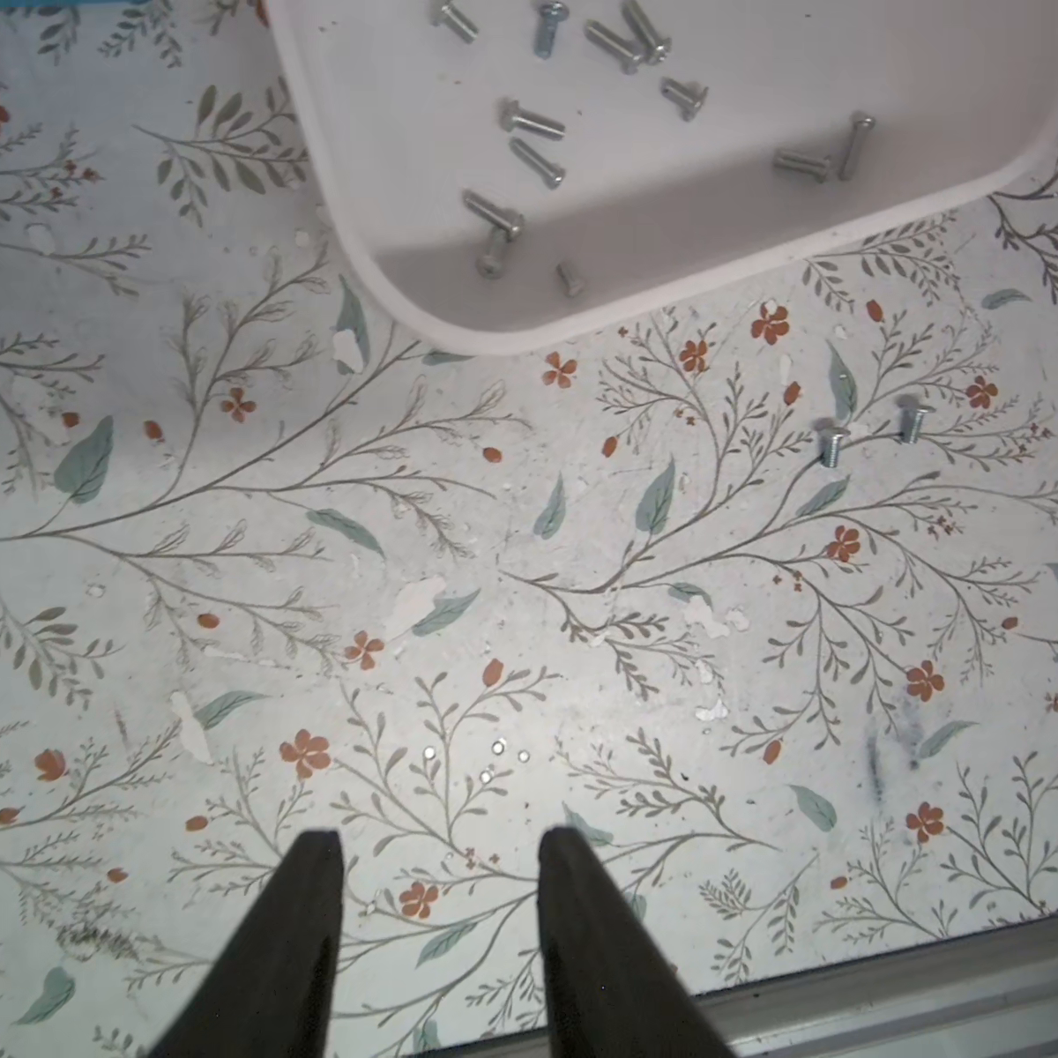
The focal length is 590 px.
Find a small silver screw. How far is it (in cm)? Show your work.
Pixel: (517, 119)
Endpoints: (500, 113), (563, 125)
Size in the image = sqrt((563 - 500)**2 + (125 - 113)**2) = 64 px
Actual size ~ 2.5 cm
Distance from the camera = focal length * actual size / size in the image = 590 * 2.5 / 64 = 23.0 cm
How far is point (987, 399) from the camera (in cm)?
26.3
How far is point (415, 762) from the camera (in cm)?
24.6
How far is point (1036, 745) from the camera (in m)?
0.282
